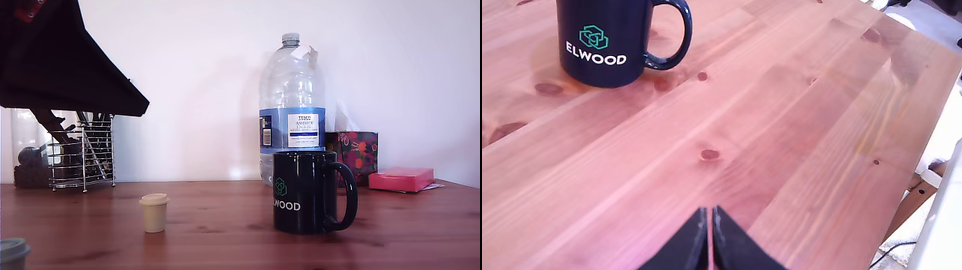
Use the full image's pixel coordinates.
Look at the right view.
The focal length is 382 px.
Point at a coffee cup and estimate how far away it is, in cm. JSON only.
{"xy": [607, 16], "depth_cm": 30.1}
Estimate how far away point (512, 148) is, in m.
0.295
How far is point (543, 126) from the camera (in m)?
0.314
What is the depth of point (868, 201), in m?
0.340
